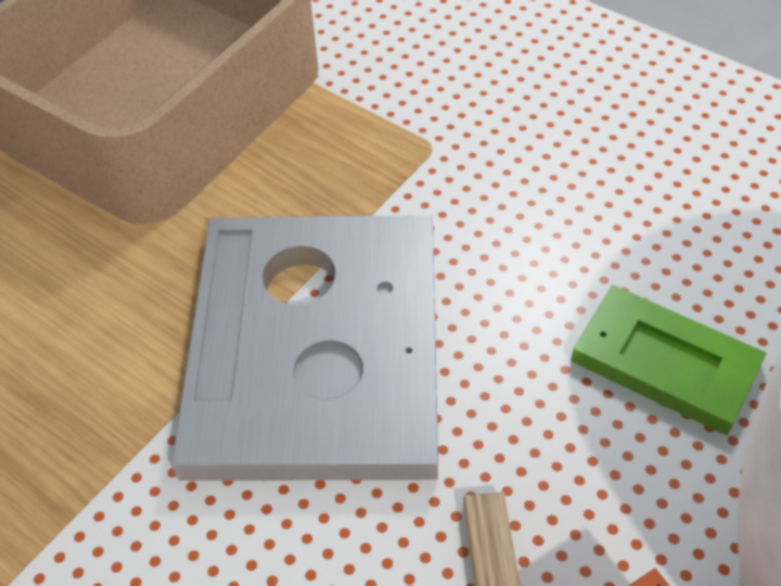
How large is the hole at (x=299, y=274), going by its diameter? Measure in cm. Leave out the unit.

4.1

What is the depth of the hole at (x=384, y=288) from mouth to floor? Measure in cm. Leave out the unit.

0.4

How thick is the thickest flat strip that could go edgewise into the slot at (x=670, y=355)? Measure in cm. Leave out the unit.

2.5

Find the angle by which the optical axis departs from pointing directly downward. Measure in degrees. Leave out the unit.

36

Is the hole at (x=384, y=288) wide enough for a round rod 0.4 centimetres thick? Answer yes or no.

yes

